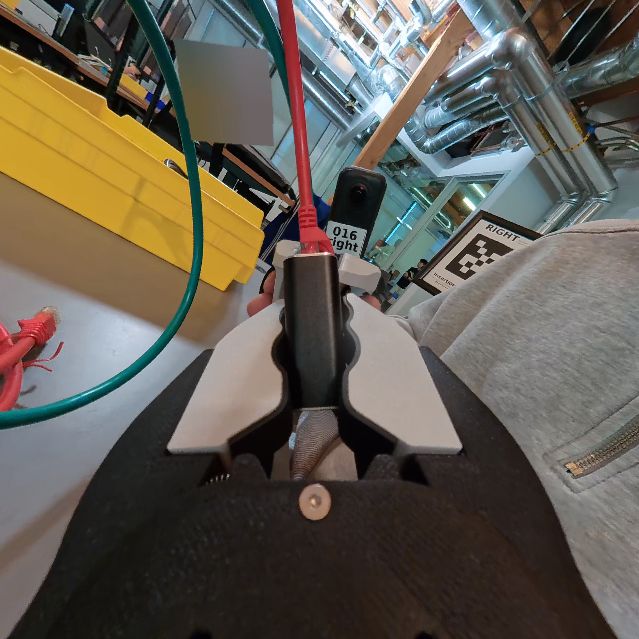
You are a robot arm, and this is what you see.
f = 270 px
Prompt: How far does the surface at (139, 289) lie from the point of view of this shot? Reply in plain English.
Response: 26.2 centimeters from the camera.

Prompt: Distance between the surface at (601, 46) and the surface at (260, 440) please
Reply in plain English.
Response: Around 368.4 centimeters, point to point.

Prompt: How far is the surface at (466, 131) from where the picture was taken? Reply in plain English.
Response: Around 304.4 centimeters.

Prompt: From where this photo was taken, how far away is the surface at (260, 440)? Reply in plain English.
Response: The depth is 6.9 centimeters.

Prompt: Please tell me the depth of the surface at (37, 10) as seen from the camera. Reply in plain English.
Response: I'd say 327.0 centimeters.

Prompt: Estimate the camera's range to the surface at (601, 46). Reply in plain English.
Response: Its depth is about 208.5 centimeters.

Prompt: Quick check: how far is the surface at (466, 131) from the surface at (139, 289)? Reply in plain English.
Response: Straight line: 394.6 centimeters.

